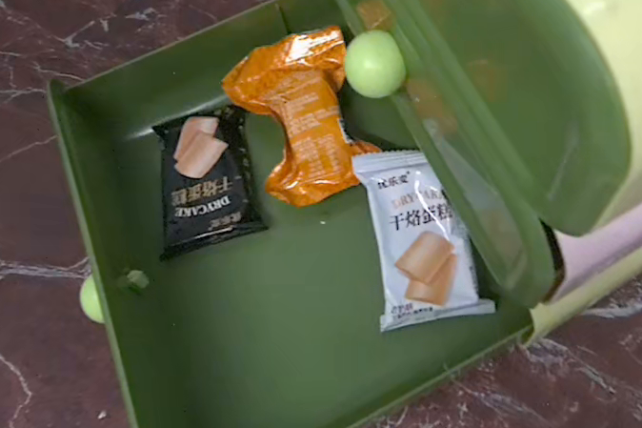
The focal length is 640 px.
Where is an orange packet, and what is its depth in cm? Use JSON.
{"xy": [284, 81], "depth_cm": 34.4}
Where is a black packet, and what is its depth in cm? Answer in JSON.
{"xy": [208, 205], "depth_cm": 32.4}
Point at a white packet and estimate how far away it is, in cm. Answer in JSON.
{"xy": [430, 276], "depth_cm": 30.3}
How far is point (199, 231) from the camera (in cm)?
31.9
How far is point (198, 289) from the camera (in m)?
0.32
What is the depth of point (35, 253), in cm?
33.6
